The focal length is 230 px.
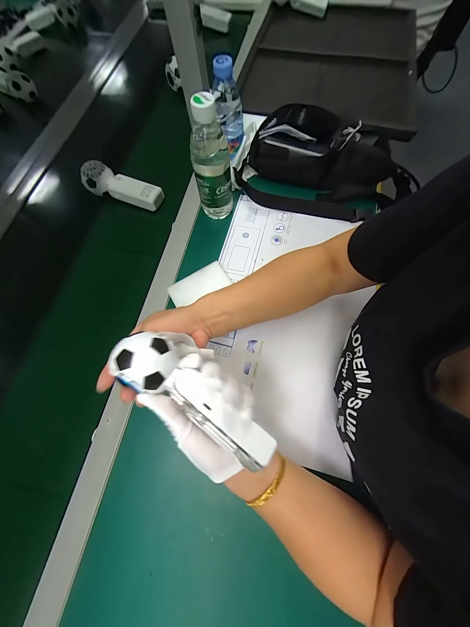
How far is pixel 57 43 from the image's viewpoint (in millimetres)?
768

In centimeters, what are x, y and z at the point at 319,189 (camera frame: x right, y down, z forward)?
(17.4, -25.5, 46.5)

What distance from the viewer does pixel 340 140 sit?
1.379ft

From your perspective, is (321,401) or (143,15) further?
(143,15)

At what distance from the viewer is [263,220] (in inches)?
17.58

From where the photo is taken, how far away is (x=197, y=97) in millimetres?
287

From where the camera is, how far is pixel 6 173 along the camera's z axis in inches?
31.52

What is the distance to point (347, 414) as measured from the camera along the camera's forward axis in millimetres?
211

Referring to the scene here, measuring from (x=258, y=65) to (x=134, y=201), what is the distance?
0.552 metres

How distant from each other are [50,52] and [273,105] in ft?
2.573

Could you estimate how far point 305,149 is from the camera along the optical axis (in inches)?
16.31

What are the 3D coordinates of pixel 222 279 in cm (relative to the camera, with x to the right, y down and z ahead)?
(-2.1, -5.7, 38.1)

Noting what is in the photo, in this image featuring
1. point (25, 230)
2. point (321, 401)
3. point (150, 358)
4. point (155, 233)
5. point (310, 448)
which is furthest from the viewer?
point (25, 230)

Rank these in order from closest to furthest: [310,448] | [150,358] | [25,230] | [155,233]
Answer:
1. [150,358]
2. [310,448]
3. [155,233]
4. [25,230]

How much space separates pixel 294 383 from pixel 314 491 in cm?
14.2

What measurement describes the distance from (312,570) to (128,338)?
281mm

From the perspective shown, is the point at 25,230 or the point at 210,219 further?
the point at 25,230

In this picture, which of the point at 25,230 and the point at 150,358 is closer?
the point at 150,358

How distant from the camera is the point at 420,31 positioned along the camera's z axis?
0.842m

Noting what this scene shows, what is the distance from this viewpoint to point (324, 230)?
0.434 metres

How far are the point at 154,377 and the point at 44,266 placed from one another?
1167 millimetres

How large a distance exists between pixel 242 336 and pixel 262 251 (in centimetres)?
16.9

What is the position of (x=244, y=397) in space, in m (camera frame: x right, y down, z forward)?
(0.009, 0.074, 0.199)
